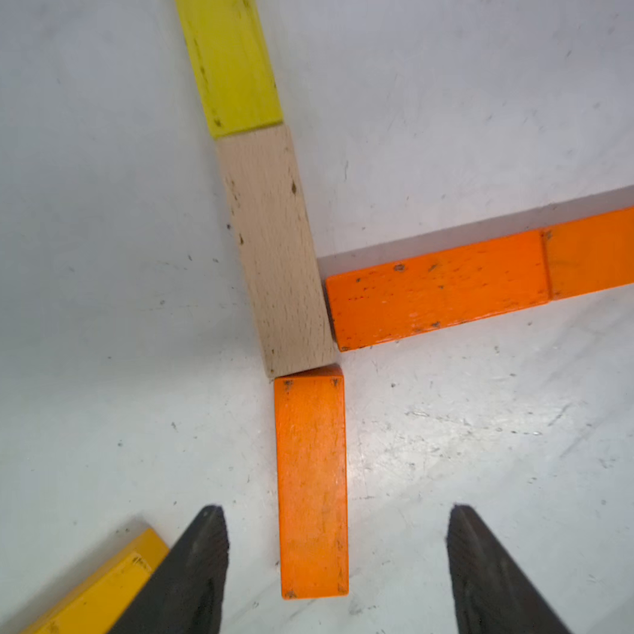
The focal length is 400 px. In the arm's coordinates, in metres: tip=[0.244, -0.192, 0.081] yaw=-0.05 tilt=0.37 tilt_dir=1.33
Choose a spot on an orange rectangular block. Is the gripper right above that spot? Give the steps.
Orange rectangular block: pixel (306, 394)
Where the gripper would land: (316, 412)
Error right in the picture ≈ -0.004 m
Error up in the picture ≈ 0.008 m
Picture right, in the arm's axes = (cos(yaw), sin(yaw)) = (cos(-0.05), sin(-0.05)) = (0.999, -0.050)
Picture up, in the arm's axes = (-sin(yaw), cos(yaw)) = (0.050, 0.999)
Move = error right · picture right + error up · picture up = -0.004 · (0.999, -0.050) + 0.008 · (0.050, 0.999) = (-0.004, 0.008) m
Goal = tip + move = (0.244, -0.192) + (-0.004, 0.008) = (0.240, -0.184) m
Distance to move = √((-0.004)² + 0.008²) = 0.009 m
Lined up (within 0.02 m)? 0.009 < 0.02, so yes
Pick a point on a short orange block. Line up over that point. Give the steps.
Short orange block: pixel (418, 295)
Where the gripper would land: (316, 412)
Error right in the picture ≈ 0.040 m
Error up in the picture ≈ 0.044 m
Picture right, in the arm's axes = (cos(yaw), sin(yaw)) = (cos(-0.05), sin(-0.05)) = (0.999, -0.050)
Picture up, in the arm's axes = (-sin(yaw), cos(yaw)) = (0.050, 0.999)
Move = error right · picture right + error up · picture up = 0.040 · (0.999, -0.050) + 0.044 · (0.050, 0.999) = (0.042, 0.042) m
Goal = tip + move = (0.244, -0.192) + (0.042, 0.042) = (0.286, -0.150) m
Distance to move = √(0.042² + 0.042²) = 0.059 m
Lined up to begin with (within 0.02 m)? 0.059 ≥ 0.02, so no
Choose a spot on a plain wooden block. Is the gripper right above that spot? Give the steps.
Plain wooden block: pixel (258, 157)
Where the gripper would land: (316, 412)
Error right in the picture ≈ -0.021 m
Error up in the picture ≈ 0.092 m
Picture right, in the arm's axes = (cos(yaw), sin(yaw)) = (cos(-0.05), sin(-0.05)) = (0.999, -0.050)
Picture up, in the arm's axes = (-sin(yaw), cos(yaw)) = (0.050, 0.999)
Move = error right · picture right + error up · picture up = -0.021 · (0.999, -0.050) + 0.092 · (0.050, 0.999) = (-0.016, 0.093) m
Goal = tip + move = (0.244, -0.192) + (-0.016, 0.093) = (0.228, -0.099) m
Distance to move = √((-0.016)² + 0.093²) = 0.094 m
Lined up (within 0.02 m)? 0.094 ≥ 0.02, so no
